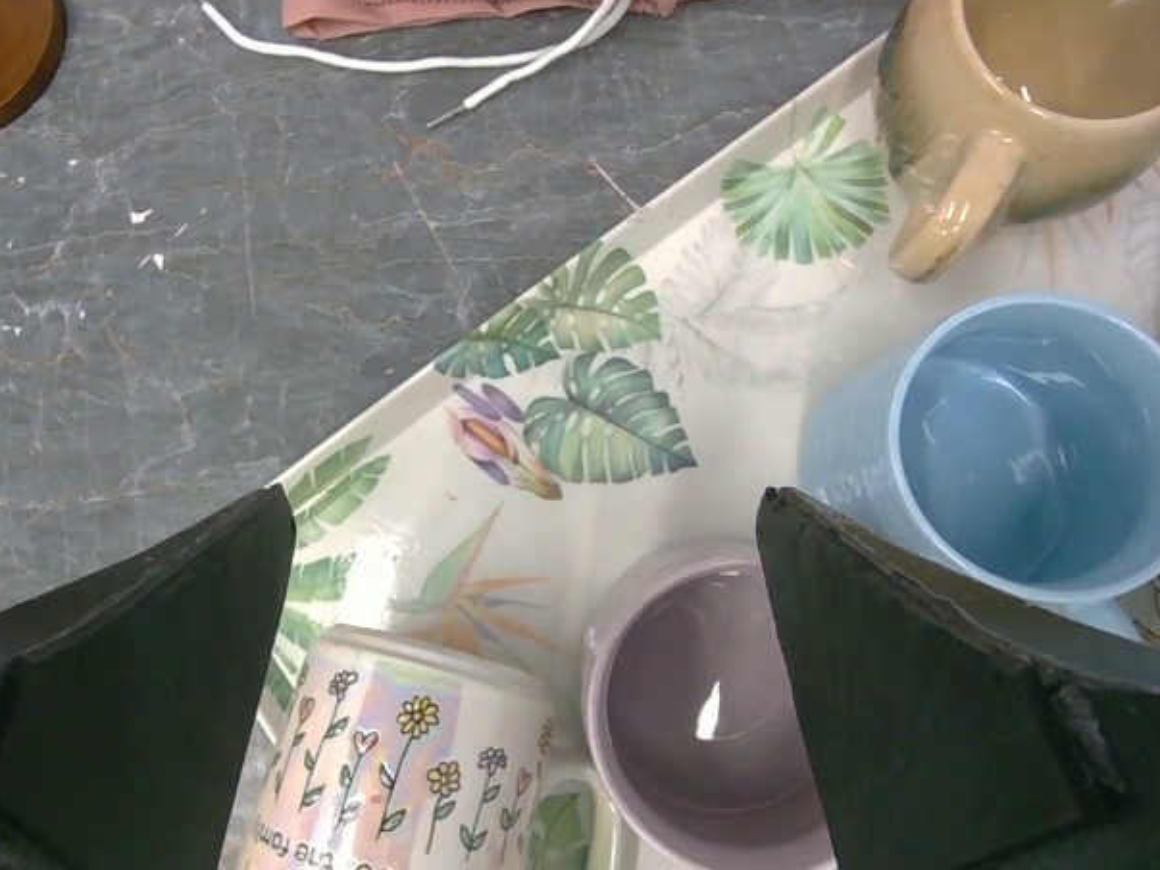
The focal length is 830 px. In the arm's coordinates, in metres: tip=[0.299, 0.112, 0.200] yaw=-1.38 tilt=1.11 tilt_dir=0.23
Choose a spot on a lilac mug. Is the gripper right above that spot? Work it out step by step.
Lilac mug: pixel (710, 688)
Spot straight below the gripper: (567, 557)
Error right in the picture ≈ 0.054 m
Error up in the picture ≈ -0.049 m
Picture right, in the arm's axes = (cos(yaw), sin(yaw)) = (cos(-1.38), sin(-1.38)) = (0.190, -0.982)
Picture up, in the arm's axes = (-sin(yaw), cos(yaw)) = (0.982, 0.190)
Move = error right · picture right + error up · picture up = 0.054 · (0.190, -0.982) + (-0.049) · (0.982, 0.190) = (-0.038, -0.062) m
New position = tip + move = (0.299, 0.112) + (-0.038, -0.062) = (0.261, 0.050) m
Distance to move = √((-0.038)² + (-0.062)²) = 0.073 m
Lined up (within 0.02 m)? 0.073 ≥ 0.02, so no
